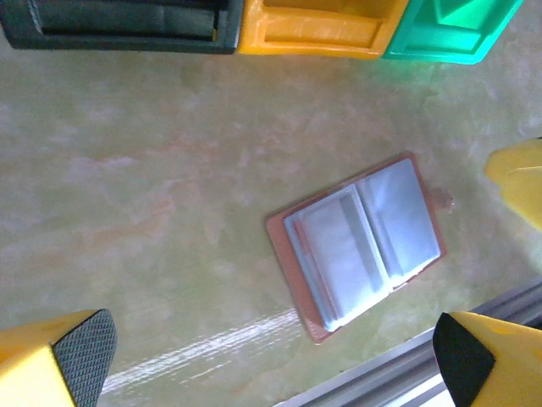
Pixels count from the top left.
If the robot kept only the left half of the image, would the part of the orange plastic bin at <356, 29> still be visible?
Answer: No.
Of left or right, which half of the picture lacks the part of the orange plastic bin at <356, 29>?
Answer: Left.
